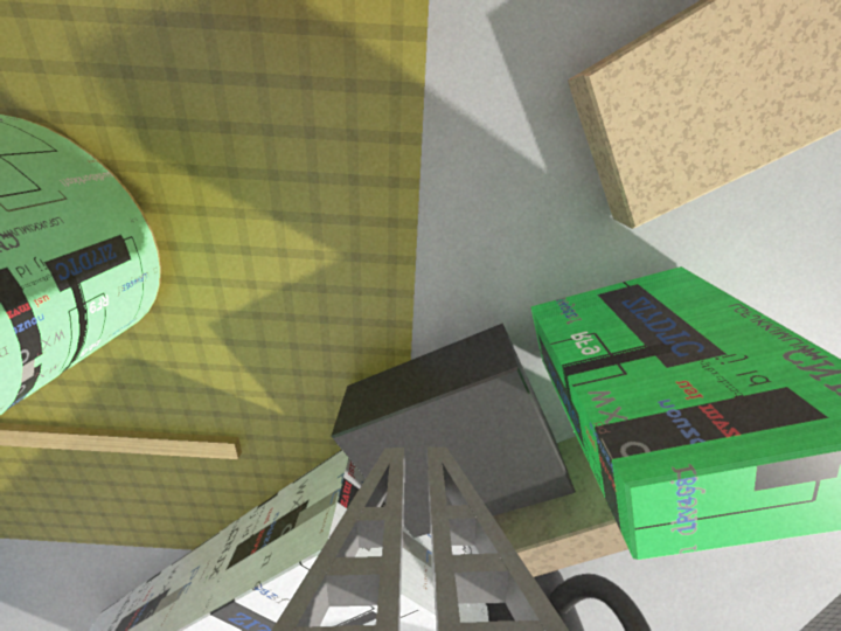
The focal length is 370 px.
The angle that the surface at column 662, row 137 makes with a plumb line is 90 degrees.
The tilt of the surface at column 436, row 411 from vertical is 90 degrees.
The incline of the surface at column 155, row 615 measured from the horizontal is 90 degrees.
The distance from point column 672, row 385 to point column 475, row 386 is 2in.
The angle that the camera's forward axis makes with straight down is 27 degrees.
